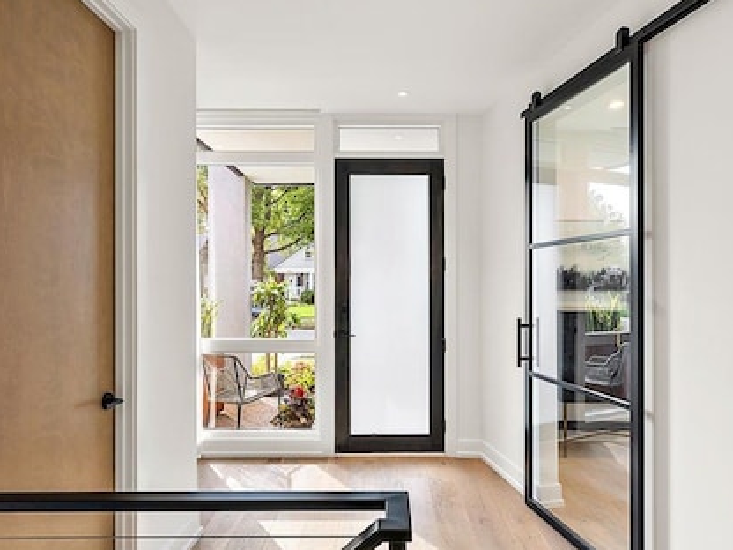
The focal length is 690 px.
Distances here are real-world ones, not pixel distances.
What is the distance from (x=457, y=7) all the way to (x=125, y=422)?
89.7 inches

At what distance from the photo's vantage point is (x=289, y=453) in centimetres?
522

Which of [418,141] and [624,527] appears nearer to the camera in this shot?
[624,527]

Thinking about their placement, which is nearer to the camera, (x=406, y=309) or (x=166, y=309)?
(x=166, y=309)

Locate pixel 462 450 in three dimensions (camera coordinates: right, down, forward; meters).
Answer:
(0.73, 1.33, 5.18)

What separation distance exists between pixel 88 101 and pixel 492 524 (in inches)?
112

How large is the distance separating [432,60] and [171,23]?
1468 mm

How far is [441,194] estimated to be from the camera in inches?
207

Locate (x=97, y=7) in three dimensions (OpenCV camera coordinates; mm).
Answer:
(-941, -939, 2493)

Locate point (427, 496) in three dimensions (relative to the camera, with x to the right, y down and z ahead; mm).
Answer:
(377, 1360, 4205)

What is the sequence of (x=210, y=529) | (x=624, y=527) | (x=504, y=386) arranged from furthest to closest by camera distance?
(x=504, y=386), (x=210, y=529), (x=624, y=527)

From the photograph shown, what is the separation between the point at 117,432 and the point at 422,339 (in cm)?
291

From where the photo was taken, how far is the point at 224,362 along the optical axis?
5.24 meters

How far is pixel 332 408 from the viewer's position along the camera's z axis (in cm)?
521

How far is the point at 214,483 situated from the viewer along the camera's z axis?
4.58 meters

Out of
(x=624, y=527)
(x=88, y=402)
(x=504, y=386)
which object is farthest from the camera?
(x=504, y=386)

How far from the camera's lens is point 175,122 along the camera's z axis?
3261 millimetres

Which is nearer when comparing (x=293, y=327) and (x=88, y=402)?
(x=88, y=402)

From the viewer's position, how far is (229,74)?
4.26 m

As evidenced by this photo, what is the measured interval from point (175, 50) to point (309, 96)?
157 centimetres

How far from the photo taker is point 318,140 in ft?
17.1

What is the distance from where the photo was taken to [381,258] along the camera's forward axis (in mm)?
5262

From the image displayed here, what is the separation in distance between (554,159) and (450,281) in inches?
66.7
